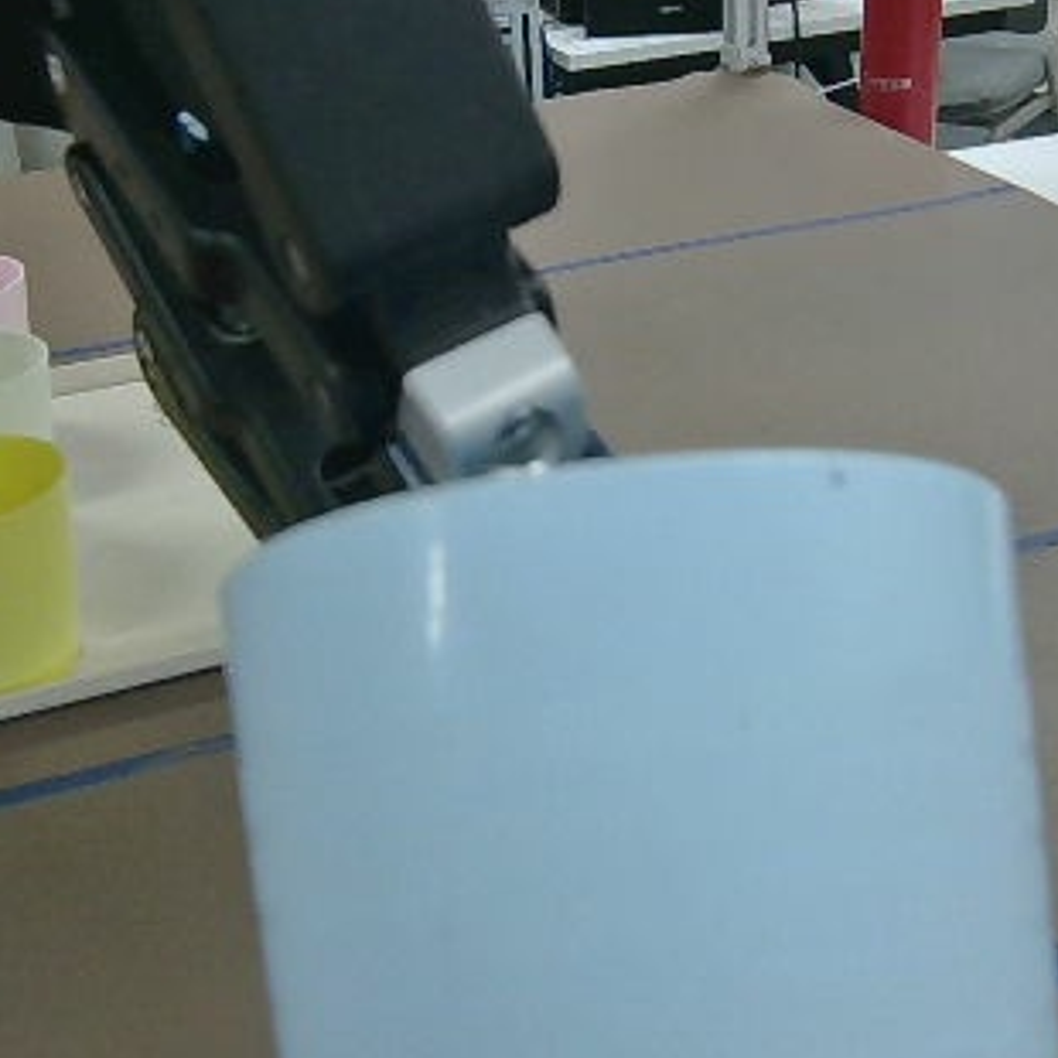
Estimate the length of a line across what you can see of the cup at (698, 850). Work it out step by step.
Actual size ≈ 6.7 cm
Edge pixels: (255, 884), (1038, 824)
Size in pixels = √((1038 - 255)² + (884 - 824)²) = 785 px
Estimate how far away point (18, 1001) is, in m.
0.458
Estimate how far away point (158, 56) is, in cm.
20.0
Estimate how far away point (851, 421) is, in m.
0.771
